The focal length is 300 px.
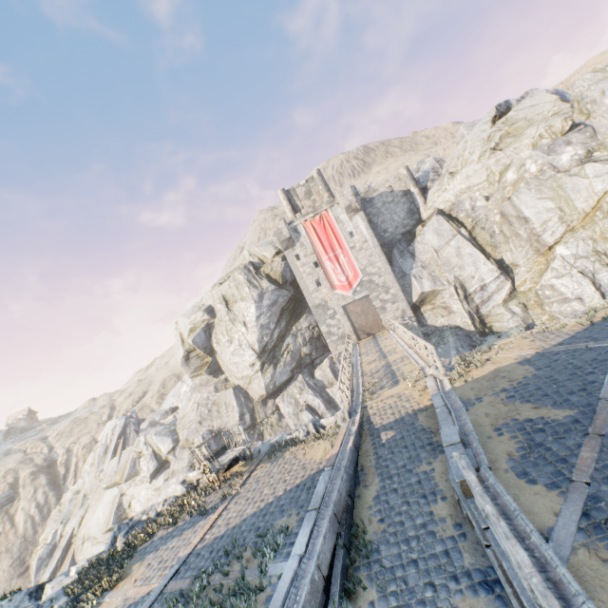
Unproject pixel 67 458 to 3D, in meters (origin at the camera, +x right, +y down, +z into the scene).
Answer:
(-34.36, 22.47, 44.25)

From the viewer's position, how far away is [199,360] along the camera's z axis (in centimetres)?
3888

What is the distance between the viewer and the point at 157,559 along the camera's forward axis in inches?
360

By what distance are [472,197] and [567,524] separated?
98.0 feet

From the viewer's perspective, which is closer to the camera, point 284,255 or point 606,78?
point 606,78

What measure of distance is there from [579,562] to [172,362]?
76.2 m

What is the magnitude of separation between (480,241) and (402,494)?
25950mm

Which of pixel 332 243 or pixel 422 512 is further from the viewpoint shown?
pixel 332 243

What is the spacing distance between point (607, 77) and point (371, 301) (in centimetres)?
2249

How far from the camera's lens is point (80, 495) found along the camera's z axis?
117ft

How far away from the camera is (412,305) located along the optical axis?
1209 inches

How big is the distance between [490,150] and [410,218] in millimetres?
8890

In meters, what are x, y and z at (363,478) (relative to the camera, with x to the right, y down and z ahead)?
(1.86, 5.45, 9.51)

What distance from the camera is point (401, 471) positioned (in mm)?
9047

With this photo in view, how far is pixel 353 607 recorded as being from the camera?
20.1ft

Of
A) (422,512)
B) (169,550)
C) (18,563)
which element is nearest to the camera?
(422,512)

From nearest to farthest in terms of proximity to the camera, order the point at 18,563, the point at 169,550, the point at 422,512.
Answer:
the point at 422,512 → the point at 169,550 → the point at 18,563

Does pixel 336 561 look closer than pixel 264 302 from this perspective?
Yes

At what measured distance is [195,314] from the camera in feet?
124

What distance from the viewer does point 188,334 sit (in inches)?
1490

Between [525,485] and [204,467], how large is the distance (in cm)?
1111

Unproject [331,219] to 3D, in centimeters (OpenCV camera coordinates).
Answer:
(277, -862, 3116)

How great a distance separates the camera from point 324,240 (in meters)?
31.2
